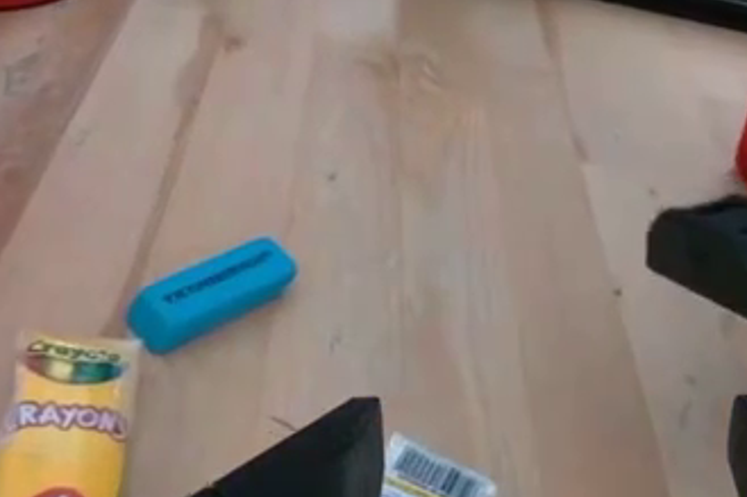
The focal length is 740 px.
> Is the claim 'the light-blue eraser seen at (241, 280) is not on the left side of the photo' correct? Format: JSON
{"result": "no"}
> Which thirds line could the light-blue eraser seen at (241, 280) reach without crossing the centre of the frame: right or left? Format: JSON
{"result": "left"}
